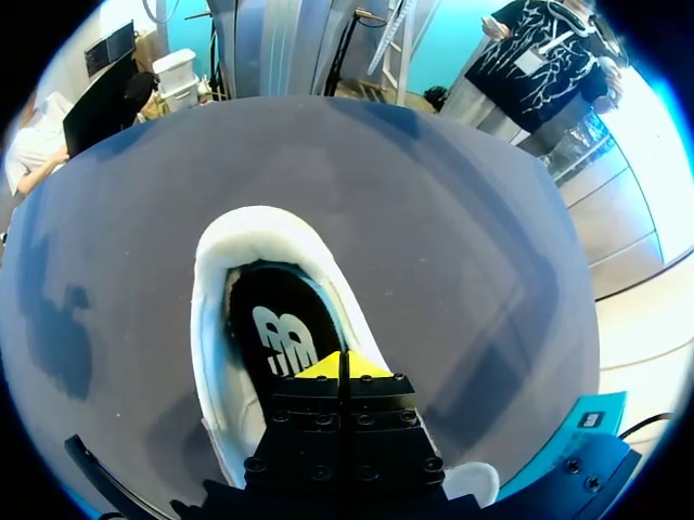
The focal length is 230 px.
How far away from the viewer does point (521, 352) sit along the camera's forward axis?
22.0cm

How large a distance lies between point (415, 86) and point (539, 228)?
2.363m

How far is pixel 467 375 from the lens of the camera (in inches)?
7.64

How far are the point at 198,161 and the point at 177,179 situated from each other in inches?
1.26

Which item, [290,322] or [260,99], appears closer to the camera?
[290,322]

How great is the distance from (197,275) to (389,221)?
19.0cm

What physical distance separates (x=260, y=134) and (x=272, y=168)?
0.204ft

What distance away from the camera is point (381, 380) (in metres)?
0.081

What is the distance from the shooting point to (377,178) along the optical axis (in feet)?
0.806

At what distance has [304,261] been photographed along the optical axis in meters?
0.082

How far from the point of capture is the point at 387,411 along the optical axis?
7.0 centimetres

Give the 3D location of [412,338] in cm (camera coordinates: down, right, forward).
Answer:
(6.6, 6.1, 19.4)

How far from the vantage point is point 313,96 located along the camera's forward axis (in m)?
0.279

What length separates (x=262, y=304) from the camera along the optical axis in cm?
10.2

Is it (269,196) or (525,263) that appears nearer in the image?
(269,196)

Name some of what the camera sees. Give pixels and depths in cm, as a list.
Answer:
- black insole (272, 326): 10.7 cm
- shoe (211, 326): 8.4 cm

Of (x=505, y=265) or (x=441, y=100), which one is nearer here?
(x=505, y=265)

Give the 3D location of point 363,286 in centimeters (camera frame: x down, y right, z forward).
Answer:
(1.9, 1.6, 20.0)
